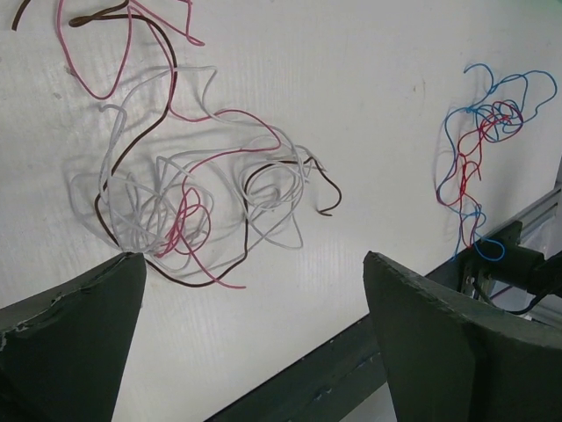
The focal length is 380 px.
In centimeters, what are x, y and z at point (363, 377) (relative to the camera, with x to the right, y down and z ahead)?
(10.0, 20.3, 46.7)

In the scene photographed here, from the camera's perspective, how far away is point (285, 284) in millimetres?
327

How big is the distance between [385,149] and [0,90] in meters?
0.305

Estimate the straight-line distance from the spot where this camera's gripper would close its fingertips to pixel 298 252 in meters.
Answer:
0.180

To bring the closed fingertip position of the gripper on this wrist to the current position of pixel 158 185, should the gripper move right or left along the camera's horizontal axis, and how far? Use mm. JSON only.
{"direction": "left", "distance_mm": 64}

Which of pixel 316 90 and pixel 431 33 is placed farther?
pixel 431 33

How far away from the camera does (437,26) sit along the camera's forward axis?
0.370 m

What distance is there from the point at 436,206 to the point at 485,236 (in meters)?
0.183

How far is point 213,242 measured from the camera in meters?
0.266

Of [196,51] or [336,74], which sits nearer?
[196,51]

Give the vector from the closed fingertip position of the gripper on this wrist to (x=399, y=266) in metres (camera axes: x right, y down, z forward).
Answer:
(0.048, -0.002, -0.025)

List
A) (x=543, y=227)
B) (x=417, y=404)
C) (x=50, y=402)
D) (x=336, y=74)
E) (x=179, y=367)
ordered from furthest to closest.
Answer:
1. (x=543, y=227)
2. (x=336, y=74)
3. (x=179, y=367)
4. (x=417, y=404)
5. (x=50, y=402)

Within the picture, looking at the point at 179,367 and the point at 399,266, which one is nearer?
the point at 399,266

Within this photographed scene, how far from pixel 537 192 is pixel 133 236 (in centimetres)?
71.9

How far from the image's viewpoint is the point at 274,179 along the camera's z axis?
0.287 meters

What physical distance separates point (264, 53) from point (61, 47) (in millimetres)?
124

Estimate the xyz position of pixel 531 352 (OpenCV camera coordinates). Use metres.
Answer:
(0.039, 0.022, 0.061)

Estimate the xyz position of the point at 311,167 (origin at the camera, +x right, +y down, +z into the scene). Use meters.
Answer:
(0.024, -0.035, 0.310)

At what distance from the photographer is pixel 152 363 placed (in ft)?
0.851

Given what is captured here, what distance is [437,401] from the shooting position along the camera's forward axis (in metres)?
0.091

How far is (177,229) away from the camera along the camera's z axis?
244 millimetres

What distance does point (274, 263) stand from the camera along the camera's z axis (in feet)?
1.023

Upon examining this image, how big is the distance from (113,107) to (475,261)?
55.6cm

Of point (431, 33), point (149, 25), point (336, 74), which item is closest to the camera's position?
point (149, 25)

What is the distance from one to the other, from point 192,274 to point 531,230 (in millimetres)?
707

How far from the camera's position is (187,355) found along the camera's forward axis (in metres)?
0.278

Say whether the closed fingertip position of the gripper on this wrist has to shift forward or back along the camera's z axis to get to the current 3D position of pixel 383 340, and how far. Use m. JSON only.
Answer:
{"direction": "back", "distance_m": 0.021}
